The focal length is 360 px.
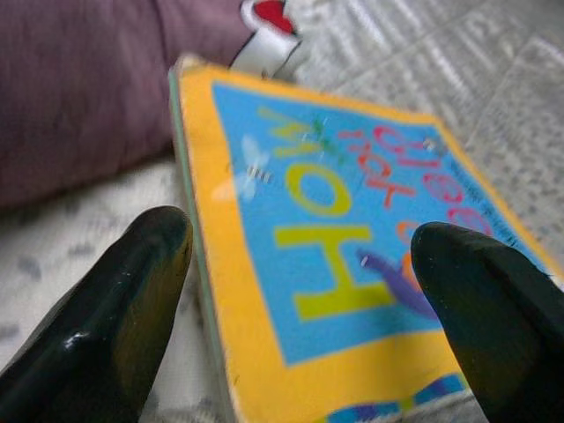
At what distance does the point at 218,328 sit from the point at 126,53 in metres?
0.101

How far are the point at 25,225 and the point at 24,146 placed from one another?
0.032 m

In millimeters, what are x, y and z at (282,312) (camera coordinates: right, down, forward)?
(-1, 31, 108)

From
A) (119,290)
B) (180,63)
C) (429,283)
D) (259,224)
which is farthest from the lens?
(180,63)

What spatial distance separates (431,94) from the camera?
0.981ft

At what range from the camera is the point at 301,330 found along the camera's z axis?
0.350 feet

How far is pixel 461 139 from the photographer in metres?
0.265

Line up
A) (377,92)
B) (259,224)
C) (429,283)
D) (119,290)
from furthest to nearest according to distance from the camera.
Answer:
(377,92) > (259,224) > (429,283) > (119,290)

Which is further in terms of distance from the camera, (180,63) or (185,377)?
(180,63)

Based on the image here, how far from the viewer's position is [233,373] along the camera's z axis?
0.093 meters

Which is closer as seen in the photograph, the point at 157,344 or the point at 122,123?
the point at 157,344

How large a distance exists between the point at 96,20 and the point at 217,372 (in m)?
0.113

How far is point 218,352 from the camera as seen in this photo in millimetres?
96

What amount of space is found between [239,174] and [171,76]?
6.1 centimetres

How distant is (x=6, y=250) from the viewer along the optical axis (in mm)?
112

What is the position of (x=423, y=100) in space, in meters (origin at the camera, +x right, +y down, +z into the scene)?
(0.112, -0.089, 0.288)

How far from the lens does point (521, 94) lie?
14.30 inches

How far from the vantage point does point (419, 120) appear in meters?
0.245

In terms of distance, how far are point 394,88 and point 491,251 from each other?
241 millimetres

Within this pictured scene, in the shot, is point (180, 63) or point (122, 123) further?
point (180, 63)

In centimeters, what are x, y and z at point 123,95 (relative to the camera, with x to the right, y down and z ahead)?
(-5.7, -4.1, 12.6)

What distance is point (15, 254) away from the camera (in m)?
0.112

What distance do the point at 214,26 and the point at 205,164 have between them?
3.63 inches
